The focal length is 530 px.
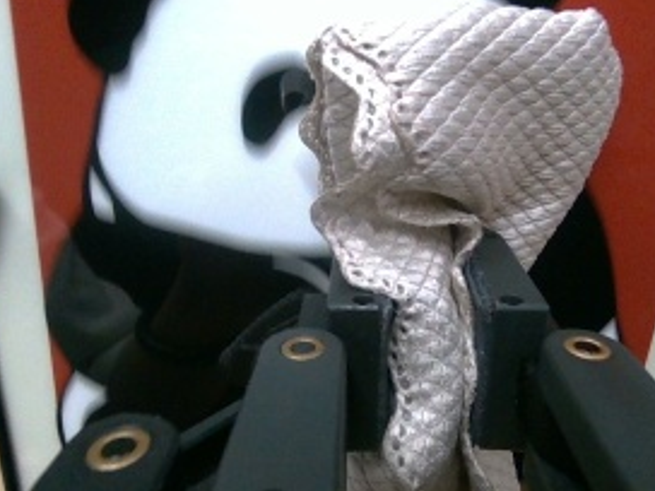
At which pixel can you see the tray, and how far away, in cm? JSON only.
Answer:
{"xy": [189, 138], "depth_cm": 10.9}

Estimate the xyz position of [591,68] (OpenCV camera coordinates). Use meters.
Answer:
(0.041, -0.028, 0.079)

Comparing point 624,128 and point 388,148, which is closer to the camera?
point 388,148

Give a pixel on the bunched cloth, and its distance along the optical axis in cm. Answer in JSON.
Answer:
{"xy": [456, 126], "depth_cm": 7.8}

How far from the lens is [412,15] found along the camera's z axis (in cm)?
7.6

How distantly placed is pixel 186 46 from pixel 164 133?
0.058 feet

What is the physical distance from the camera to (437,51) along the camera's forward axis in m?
0.07

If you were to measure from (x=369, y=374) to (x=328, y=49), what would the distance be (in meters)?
0.05

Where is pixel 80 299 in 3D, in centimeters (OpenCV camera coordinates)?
(-5.6, 1.2, 12.3)

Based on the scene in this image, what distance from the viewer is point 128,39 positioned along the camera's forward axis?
0.10 metres

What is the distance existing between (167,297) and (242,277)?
0.069 feet

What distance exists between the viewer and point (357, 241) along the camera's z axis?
0.09m

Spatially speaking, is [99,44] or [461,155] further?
[99,44]

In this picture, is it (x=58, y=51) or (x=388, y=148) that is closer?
(x=388, y=148)

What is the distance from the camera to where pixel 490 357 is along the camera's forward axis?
7.6 centimetres

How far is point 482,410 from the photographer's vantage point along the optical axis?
0.256 feet

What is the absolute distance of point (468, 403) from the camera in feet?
0.27

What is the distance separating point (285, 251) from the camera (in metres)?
0.11

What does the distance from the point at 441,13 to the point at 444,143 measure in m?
0.02
